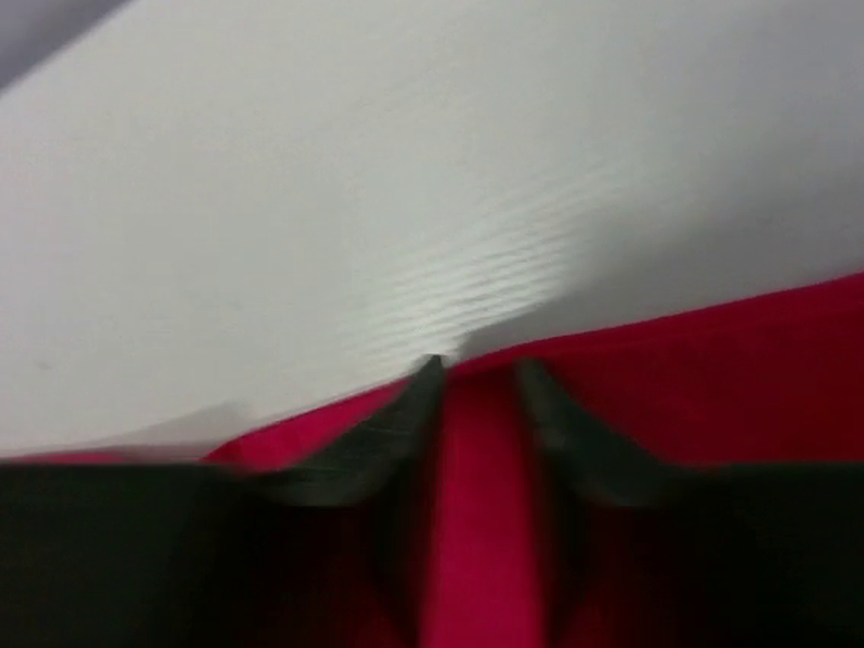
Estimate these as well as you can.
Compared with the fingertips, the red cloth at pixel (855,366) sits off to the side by 7.8 centimetres to the right.
